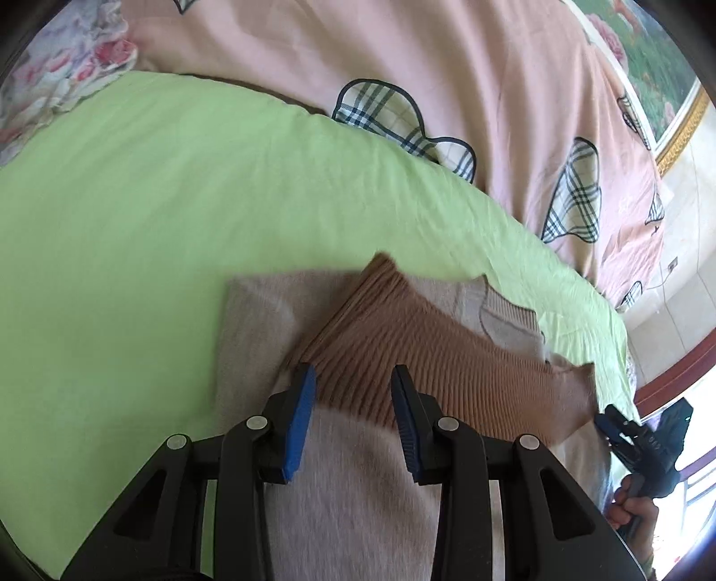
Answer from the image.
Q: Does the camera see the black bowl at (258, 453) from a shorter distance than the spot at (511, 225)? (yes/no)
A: black bowl not found
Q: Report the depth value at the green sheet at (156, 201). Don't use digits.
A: five inches
